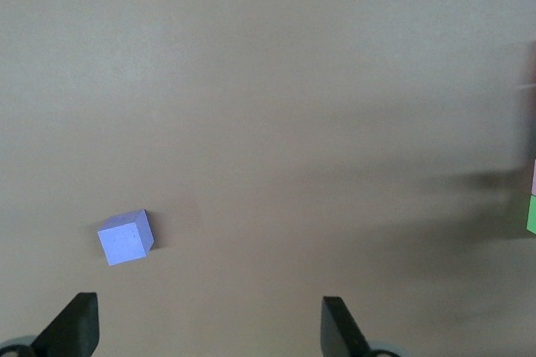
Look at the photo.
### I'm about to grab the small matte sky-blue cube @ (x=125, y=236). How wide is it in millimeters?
75 millimeters

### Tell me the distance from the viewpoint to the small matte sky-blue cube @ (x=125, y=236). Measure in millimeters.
576 millimeters

